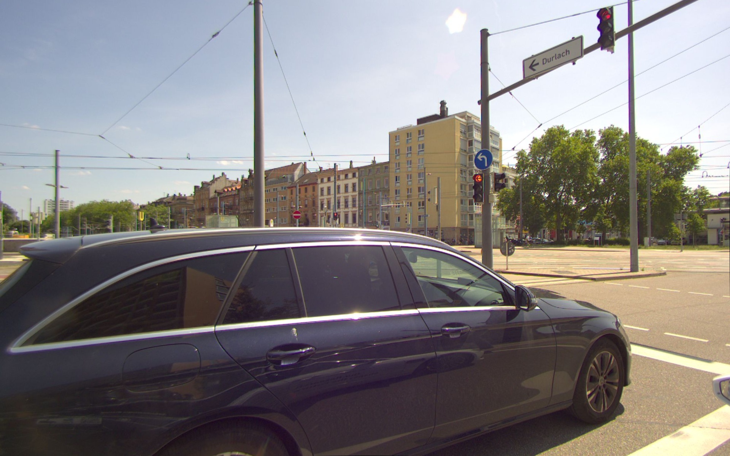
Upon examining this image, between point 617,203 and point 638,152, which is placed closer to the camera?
point 617,203

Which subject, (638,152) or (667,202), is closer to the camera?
(667,202)

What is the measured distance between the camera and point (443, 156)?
6948cm

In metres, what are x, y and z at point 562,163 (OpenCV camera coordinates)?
(30.66, -10.22, 58.83)

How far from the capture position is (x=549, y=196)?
75279 millimetres

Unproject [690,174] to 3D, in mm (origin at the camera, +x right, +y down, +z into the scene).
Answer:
(21974, -3669, 25490)

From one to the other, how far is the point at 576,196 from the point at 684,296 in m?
71.5

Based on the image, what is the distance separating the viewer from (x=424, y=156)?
72.4 metres

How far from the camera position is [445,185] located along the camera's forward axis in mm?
69307

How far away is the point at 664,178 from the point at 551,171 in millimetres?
19536

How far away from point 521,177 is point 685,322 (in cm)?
6449

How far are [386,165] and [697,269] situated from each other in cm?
6635

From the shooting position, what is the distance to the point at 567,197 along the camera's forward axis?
65.7m

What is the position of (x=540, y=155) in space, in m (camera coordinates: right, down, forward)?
(29.83, -12.55, 64.70)

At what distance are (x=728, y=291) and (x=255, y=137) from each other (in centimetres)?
1270

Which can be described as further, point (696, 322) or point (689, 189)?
point (689, 189)

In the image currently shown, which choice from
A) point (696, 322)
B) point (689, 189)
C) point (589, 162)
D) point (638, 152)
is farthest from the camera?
point (638, 152)

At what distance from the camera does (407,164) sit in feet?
249

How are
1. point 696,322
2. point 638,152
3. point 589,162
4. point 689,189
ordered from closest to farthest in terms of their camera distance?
point 696,322 → point 589,162 → point 689,189 → point 638,152

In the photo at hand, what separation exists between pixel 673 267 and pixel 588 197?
54571 mm

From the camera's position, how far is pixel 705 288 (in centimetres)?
1016

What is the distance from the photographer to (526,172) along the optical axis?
218ft

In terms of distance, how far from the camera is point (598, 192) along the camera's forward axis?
63051 mm
